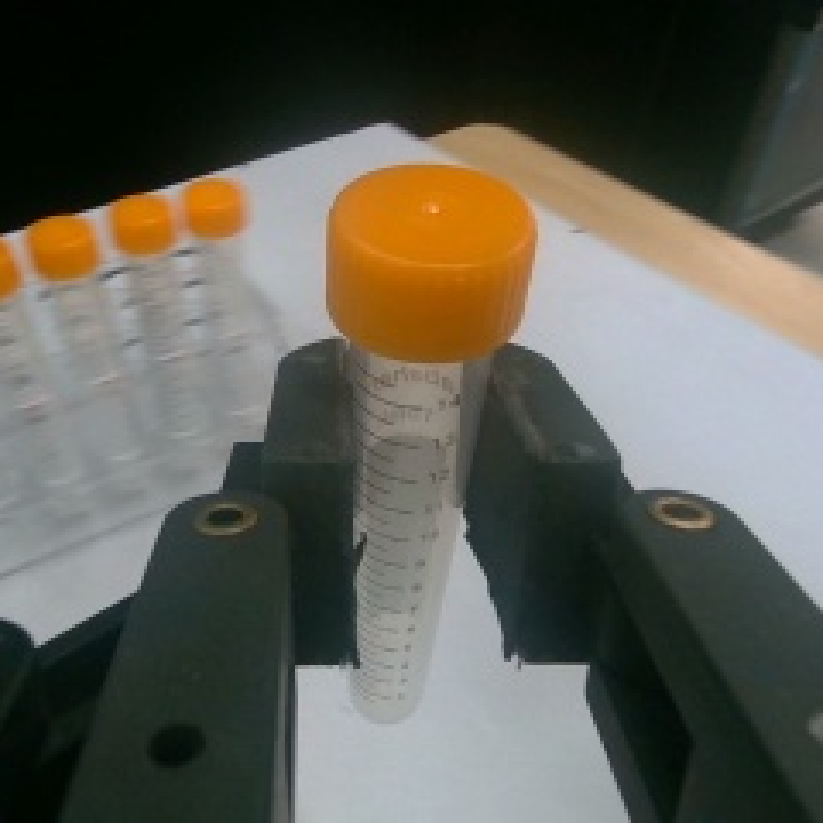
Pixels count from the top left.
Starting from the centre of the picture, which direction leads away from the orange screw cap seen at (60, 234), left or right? right
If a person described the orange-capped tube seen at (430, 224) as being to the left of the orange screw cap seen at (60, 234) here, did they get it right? no
